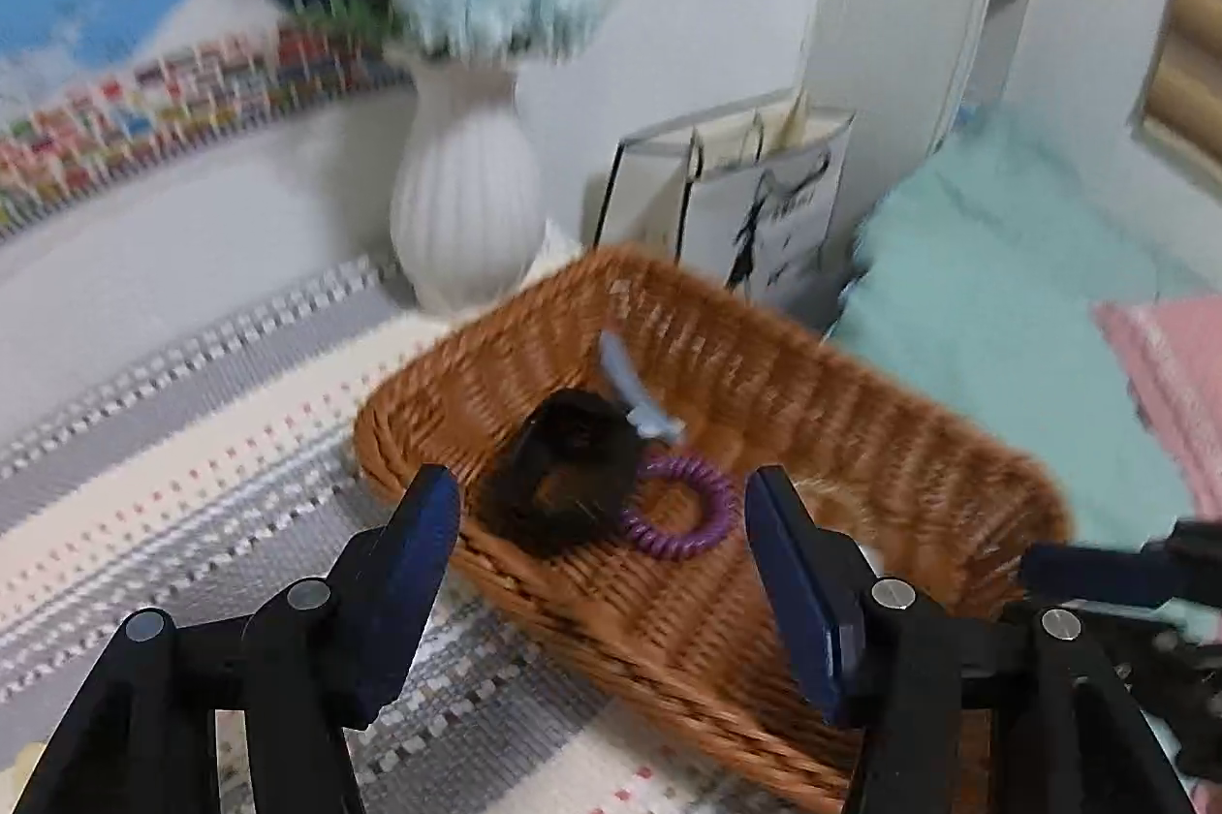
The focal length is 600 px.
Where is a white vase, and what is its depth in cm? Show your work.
Pixel: (466, 213)
Edges: (394, 187), (540, 187)
Size in pixels = 540 − 394 = 146 px
Physical size ≈ 8.2 cm
Depth = focal length × physical size ÷ size in pixels = 600 × 8.2 ÷ 146 = 33.7 cm
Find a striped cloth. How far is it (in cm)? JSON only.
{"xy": [192, 485], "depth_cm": 24.8}
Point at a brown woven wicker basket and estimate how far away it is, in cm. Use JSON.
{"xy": [887, 467], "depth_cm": 26.6}
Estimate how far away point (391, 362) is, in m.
0.332
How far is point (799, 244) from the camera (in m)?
0.707
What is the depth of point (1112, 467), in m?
0.361
